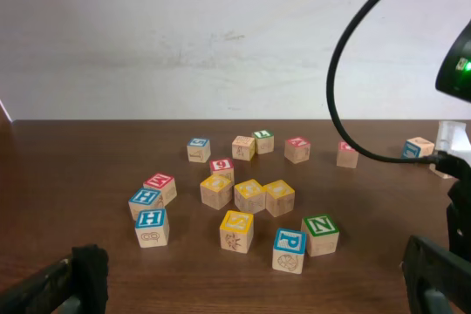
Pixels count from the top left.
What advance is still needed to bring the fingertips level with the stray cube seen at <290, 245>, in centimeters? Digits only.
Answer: 14.1
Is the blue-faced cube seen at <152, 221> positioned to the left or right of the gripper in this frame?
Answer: left
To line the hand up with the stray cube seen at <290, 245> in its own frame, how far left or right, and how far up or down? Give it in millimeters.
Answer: 43 right; 128 down
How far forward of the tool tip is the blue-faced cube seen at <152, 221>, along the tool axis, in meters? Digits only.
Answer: 0.174
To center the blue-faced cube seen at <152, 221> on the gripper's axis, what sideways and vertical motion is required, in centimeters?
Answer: 10.2 left; 12.6 down
